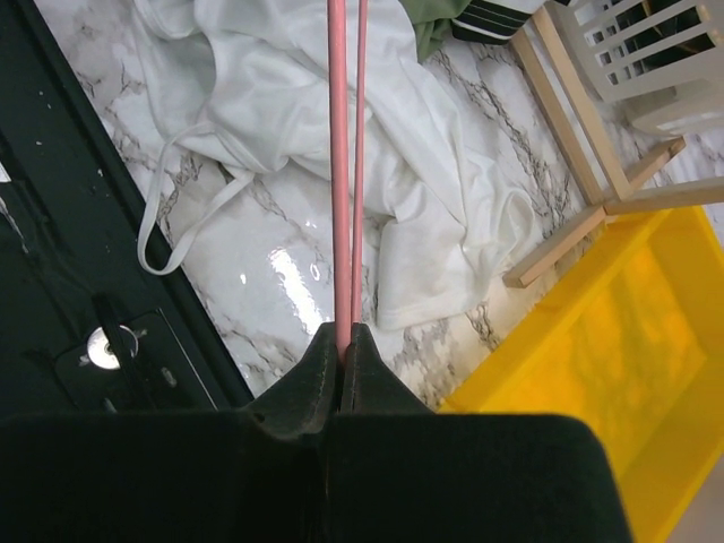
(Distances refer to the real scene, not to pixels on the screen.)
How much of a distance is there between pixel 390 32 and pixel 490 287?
22.8 cm

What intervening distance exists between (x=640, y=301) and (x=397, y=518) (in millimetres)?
540

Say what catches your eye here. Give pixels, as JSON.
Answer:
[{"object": "pink hanger", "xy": [337, 170]}]

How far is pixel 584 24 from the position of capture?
1.317 feet

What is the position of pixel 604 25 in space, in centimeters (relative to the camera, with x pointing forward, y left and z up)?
(39.2, -21.4, 22.2)

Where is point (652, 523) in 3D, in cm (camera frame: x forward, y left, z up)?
(41.6, -27.2, -23.6)

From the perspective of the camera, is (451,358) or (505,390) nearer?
(505,390)

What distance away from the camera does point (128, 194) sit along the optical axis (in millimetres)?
295

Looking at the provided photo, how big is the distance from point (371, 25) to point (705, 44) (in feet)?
0.86

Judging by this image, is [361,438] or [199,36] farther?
[199,36]

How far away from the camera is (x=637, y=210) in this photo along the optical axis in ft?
1.31

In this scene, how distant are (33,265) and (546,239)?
0.41m

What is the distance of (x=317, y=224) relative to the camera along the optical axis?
0.34 m

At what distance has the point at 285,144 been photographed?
0.945 feet

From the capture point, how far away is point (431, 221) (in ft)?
1.14

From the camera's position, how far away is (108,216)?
0.29 meters

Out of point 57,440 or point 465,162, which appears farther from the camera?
point 465,162

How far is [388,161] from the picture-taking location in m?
0.32
